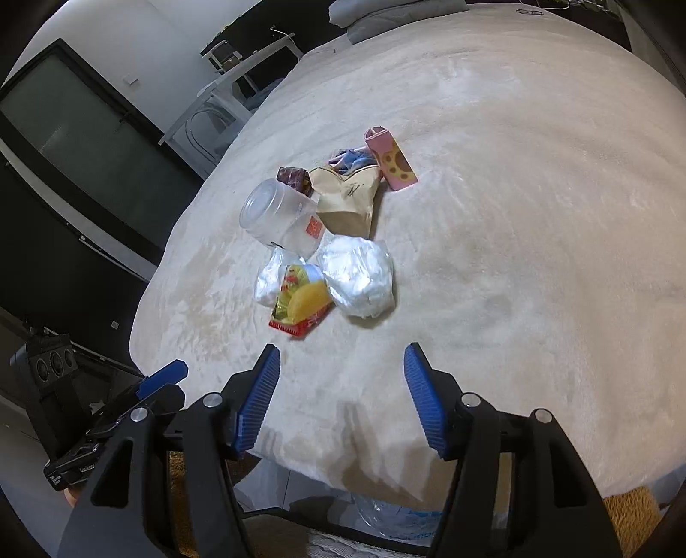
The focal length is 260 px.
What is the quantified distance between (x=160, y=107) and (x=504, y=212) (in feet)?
6.27

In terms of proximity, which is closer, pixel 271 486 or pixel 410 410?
pixel 410 410

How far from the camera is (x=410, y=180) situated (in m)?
0.23

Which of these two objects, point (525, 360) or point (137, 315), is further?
point (137, 315)

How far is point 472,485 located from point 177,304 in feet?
1.55

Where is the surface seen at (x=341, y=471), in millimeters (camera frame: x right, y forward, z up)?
(2, 173, -149)

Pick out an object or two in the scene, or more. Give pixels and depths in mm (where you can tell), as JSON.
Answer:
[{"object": "brown paper bag", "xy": [347, 202], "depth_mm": 207}, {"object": "red-yellow snack packet", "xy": [300, 303], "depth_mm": 218}, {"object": "clear plastic jar", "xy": [277, 217]}, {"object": "pink carton", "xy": [391, 161], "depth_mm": 218}, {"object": "brown wrapper", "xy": [294, 178], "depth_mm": 309}]

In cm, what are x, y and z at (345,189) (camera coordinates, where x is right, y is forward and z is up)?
(0.5, 21.6, 8.1)

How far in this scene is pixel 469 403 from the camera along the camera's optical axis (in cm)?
7.2

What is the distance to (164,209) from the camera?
125.0 centimetres

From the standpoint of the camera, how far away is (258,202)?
0.24 meters

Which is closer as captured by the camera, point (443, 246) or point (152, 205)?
point (443, 246)

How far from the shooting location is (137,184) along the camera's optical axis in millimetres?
1082

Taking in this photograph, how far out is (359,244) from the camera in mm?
192

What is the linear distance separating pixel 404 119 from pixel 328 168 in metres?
0.13

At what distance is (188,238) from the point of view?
486 millimetres

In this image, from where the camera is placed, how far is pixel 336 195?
0.21 metres

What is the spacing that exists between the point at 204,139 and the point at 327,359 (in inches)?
69.73
